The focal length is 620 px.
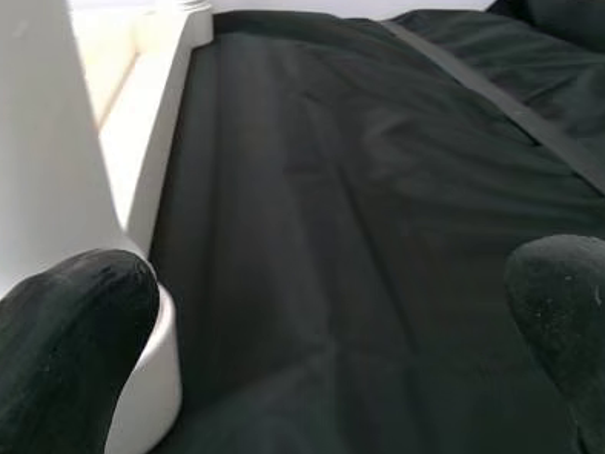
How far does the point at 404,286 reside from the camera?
0.759ft

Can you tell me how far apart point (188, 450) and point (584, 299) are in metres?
0.12

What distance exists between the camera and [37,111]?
134 millimetres

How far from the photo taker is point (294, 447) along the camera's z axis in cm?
16.7

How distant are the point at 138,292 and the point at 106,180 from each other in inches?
2.97

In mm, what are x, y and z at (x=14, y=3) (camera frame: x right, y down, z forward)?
(-59, -46, 123)

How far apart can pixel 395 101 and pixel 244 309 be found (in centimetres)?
24.4

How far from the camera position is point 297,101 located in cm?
42.6

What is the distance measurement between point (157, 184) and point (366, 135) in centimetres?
13.4

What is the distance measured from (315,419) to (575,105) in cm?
31.8

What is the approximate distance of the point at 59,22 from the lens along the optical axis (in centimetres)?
13.4

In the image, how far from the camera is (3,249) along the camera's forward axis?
0.476 ft

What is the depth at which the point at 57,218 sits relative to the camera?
146 millimetres

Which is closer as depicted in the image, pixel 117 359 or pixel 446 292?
pixel 117 359

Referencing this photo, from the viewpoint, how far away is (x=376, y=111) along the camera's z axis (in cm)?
40.4

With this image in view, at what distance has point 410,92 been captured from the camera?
17.38 inches

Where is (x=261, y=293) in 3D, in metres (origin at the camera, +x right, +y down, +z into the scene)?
(-0.015, 0.024, 0.229)

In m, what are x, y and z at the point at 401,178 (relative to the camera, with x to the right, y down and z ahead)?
(0.050, -0.025, 0.315)

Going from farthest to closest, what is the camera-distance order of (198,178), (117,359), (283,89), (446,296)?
(283,89) > (198,178) > (446,296) > (117,359)

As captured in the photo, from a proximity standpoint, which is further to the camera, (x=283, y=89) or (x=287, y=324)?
(x=283, y=89)

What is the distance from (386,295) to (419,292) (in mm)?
13

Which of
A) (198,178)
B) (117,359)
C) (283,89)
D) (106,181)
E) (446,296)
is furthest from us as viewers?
(283,89)

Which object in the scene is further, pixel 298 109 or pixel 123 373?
pixel 298 109
